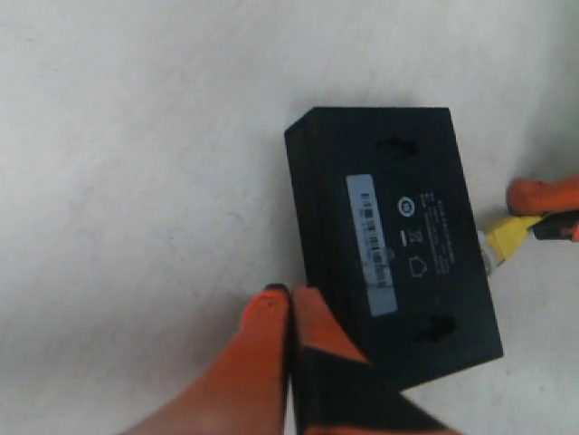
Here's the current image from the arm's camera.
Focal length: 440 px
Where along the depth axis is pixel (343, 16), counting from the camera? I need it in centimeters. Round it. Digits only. 18
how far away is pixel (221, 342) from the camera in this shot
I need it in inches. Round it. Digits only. 5
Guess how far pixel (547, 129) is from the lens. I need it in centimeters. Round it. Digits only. 22
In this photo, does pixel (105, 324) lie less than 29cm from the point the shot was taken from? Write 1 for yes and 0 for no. 1
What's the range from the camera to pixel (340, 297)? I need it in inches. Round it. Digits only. 5
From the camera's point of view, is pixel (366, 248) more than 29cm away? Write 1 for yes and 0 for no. 0
